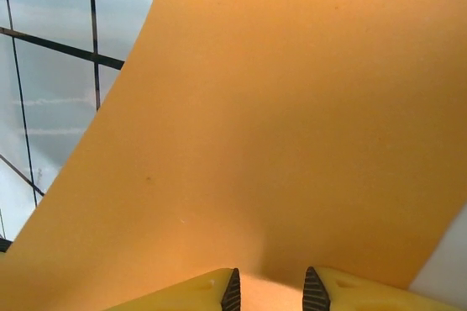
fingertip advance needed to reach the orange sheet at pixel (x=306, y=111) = 0.4 in.
